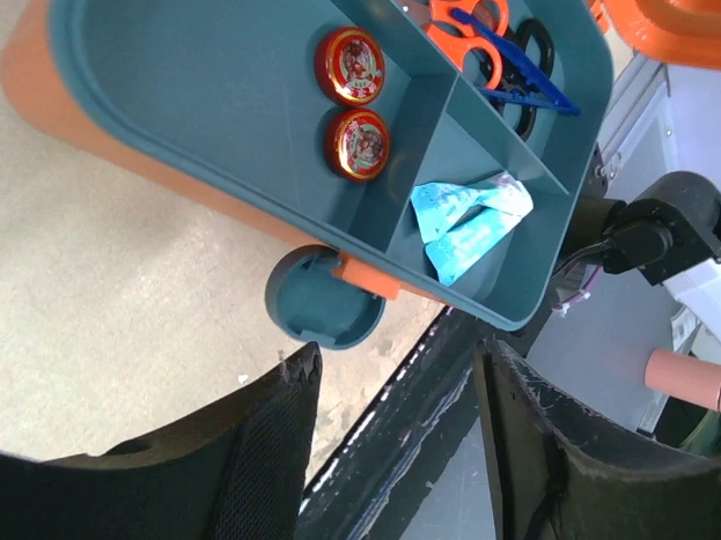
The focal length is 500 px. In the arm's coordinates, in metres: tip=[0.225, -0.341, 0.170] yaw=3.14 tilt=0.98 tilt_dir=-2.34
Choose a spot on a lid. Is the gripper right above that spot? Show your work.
Lid: pixel (323, 311)
Where the gripper would land: (315, 317)
Gap right in the picture ≈ 0.003 m
Gap up in the picture ≈ 0.002 m
Picture right, in the arm's axes = (cos(yaw), sin(yaw)) = (cos(3.14), sin(3.14)) = (-1.000, 0.002)
Picture up, in the arm's axes = (-sin(yaw), cos(yaw)) = (-0.002, -1.000)
Move = gap right × picture right + gap up × picture up = 0.003 × (-1.000, 0.002) + 0.002 × (-0.002, -1.000) = (-0.003, -0.002) m
Target = tip + move = (0.225, -0.341) + (-0.003, -0.002) = (0.222, -0.343) m
Distance to move = √((-0.003)² + (-0.002)²) = 0.004 m
Lined up (within 0.02 m)? 0.004 < 0.02, so yes
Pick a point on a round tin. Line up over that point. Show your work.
Round tin: pixel (350, 65)
Where the gripper would land: (315, 317)
Gap right in the picture ≈ 0.011 m
Gap up in the picture ≈ 0.088 m
Picture right, in the arm's axes = (cos(yaw), sin(yaw)) = (cos(3.14), sin(3.14)) = (-1.000, 0.002)
Picture up, in the arm's axes = (-sin(yaw), cos(yaw)) = (-0.002, -1.000)
Move = gap right × picture right + gap up × picture up = 0.011 × (-1.000, 0.002) + 0.088 × (-0.002, -1.000) = (-0.011, -0.088) m
Target = tip + move = (0.225, -0.341) + (-0.011, -0.088) = (0.214, -0.429) m
Distance to move = √((-0.011)² + (-0.088)²) = 0.089 m
Lined up before moving (within 0.02 m)? 0.089 ≥ 0.02, so no
